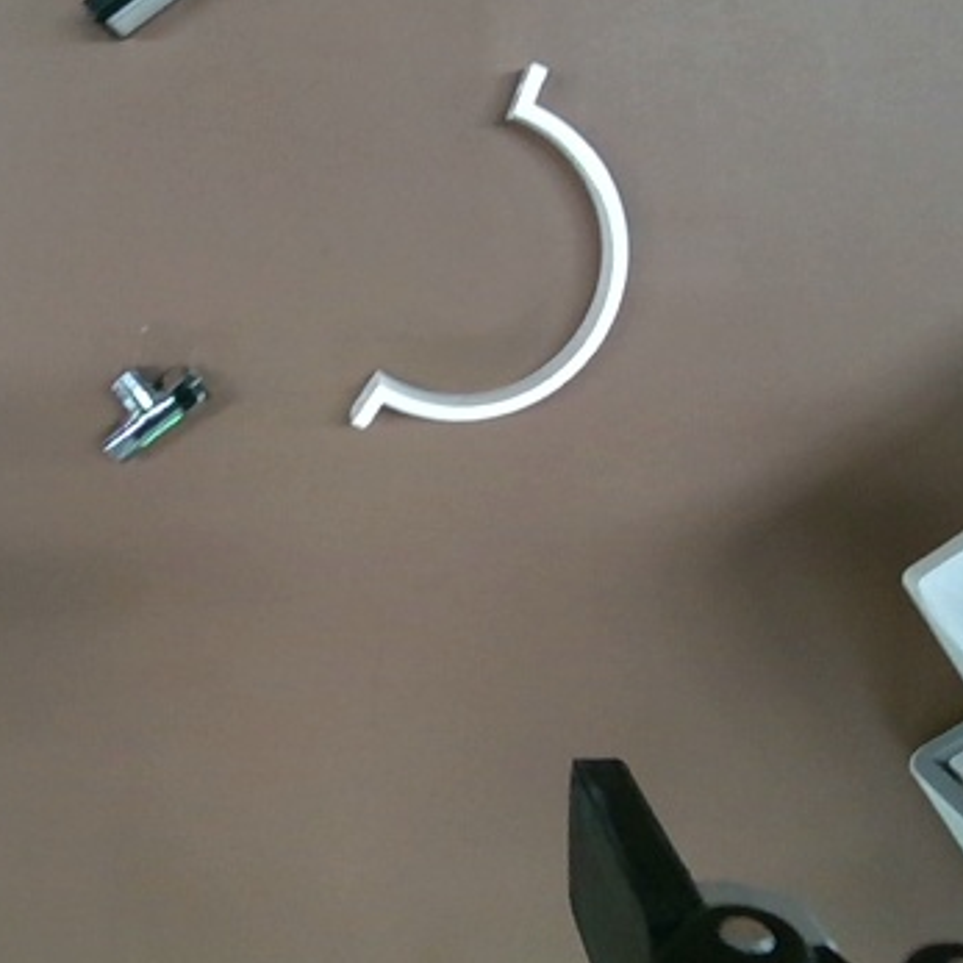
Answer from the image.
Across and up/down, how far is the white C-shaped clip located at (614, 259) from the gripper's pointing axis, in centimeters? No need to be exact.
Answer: 15 to the right, 9 up
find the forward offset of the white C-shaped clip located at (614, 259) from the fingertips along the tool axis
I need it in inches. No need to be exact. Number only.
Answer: 15
